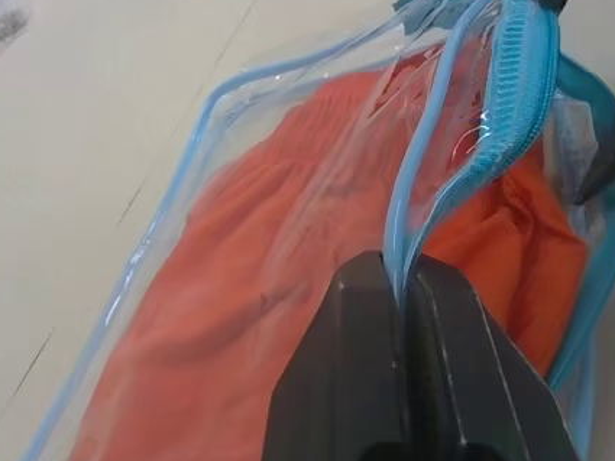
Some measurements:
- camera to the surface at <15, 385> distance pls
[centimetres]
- The surface at <15, 385> sits about 27.9 cm away.
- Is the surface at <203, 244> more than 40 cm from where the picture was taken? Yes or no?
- No.
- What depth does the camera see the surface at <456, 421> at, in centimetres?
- The surface at <456, 421> sits about 5.9 cm away.
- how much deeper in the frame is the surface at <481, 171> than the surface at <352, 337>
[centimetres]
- Close to 3.1 cm.
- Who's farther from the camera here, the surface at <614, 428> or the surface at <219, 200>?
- The surface at <219, 200> sits farther back.
